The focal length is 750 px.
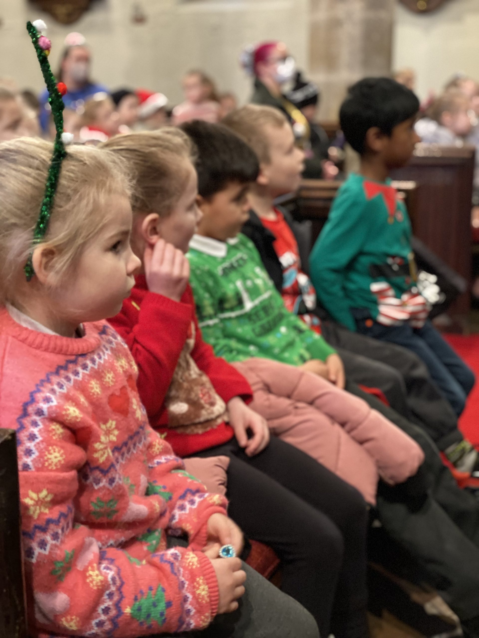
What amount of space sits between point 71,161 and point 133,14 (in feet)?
30.4

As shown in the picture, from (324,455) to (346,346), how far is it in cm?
80

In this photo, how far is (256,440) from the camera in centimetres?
165

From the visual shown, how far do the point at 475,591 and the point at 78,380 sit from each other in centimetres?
126

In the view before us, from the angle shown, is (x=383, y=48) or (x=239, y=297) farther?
(x=383, y=48)

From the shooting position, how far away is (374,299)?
104 inches

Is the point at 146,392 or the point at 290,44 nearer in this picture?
the point at 146,392

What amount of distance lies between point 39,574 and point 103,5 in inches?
382

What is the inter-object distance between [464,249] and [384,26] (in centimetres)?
278

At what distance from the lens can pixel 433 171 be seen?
465cm

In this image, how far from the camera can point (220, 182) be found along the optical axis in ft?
6.43

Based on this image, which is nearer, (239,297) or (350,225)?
(239,297)

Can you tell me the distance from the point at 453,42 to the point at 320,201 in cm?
821

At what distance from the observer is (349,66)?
677 centimetres

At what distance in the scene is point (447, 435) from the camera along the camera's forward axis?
2.48 m

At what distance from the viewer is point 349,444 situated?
6.13 ft

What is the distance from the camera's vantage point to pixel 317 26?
22.6 ft

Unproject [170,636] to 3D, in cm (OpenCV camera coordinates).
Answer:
(-10, 48, 113)

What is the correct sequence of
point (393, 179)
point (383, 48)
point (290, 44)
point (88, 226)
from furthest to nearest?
point (290, 44)
point (383, 48)
point (393, 179)
point (88, 226)

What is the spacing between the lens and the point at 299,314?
250cm

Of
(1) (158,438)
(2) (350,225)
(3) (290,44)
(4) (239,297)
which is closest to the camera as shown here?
(1) (158,438)

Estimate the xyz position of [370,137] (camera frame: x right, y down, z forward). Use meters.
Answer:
(0.47, -0.66, 2.71)

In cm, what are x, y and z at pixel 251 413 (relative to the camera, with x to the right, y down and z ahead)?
(3, 21, 168)
